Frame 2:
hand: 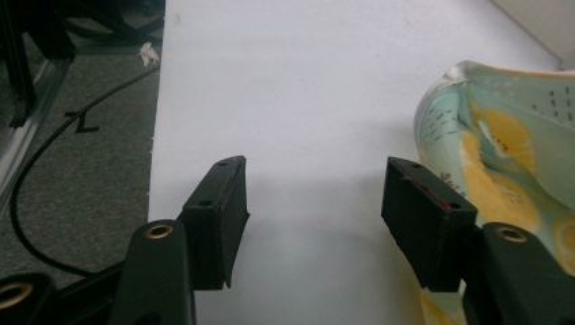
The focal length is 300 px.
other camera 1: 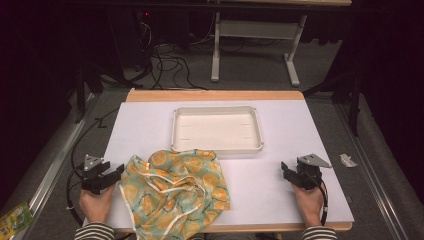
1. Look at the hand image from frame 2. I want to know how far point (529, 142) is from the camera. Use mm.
115 mm
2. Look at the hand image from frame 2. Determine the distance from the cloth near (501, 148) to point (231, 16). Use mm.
175 mm
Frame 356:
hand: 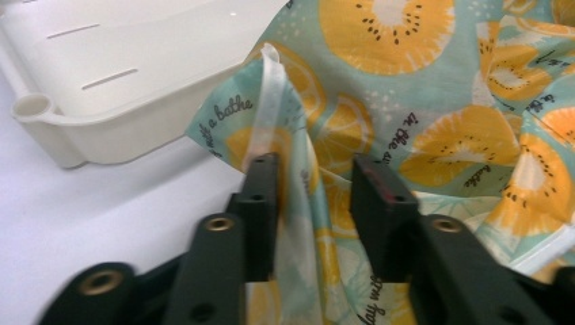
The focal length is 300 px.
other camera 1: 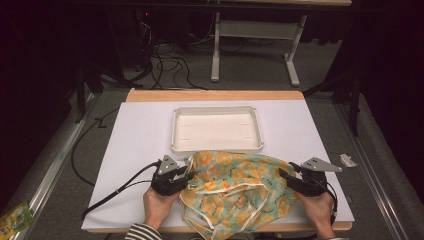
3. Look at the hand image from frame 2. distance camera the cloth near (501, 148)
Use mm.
113 mm
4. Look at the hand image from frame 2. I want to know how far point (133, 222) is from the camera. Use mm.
813 mm
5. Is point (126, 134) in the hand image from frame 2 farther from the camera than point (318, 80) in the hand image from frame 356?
yes
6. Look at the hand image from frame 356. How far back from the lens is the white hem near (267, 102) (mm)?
92 mm
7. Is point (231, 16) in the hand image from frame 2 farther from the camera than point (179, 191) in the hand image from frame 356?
yes
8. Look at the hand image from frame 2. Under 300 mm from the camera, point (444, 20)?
yes
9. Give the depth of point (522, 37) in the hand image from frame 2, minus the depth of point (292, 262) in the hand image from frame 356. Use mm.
116 mm
